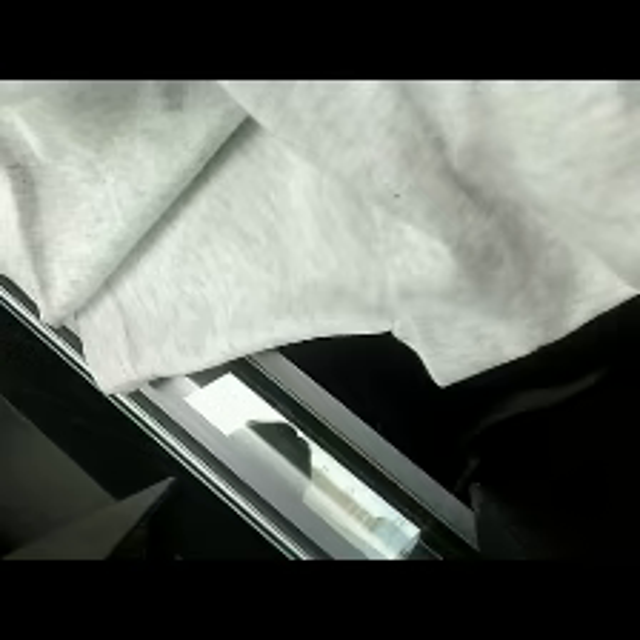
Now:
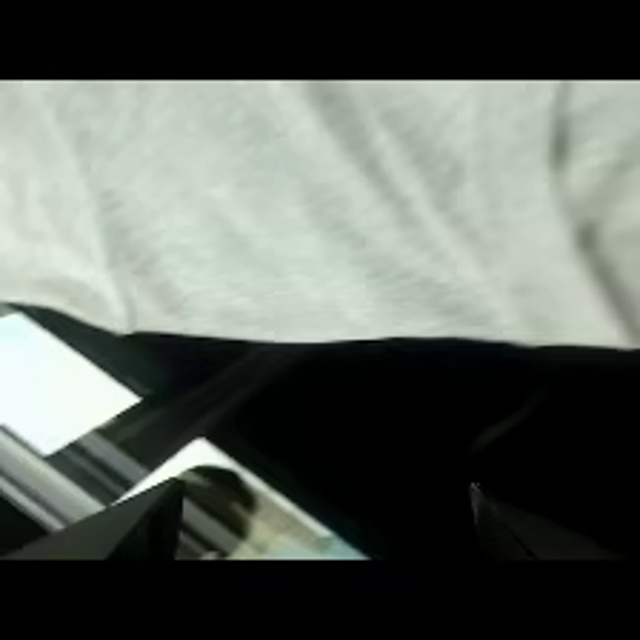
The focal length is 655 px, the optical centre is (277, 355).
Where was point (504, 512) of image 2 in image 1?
on the gripper
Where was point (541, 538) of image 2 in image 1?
on the gripper
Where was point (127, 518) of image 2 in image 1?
on the gripper
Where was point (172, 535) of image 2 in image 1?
on the gripper
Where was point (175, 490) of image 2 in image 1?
on the gripper
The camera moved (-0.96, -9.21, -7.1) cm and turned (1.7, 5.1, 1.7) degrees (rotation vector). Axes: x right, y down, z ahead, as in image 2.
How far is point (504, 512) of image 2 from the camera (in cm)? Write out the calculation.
Match in image 1: it moves with the camera, so can't triangulate
Depth by eye ≈ 14.0 cm
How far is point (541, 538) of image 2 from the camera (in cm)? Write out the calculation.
Match in image 1: it moves with the camera, so can't triangulate
Depth by eye ≈ 12.5 cm
